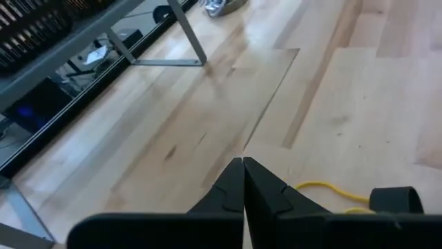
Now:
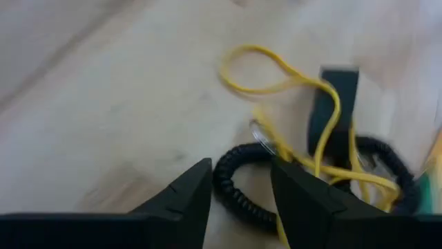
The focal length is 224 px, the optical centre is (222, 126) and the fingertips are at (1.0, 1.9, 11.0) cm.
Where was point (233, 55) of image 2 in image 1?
[301, 186]
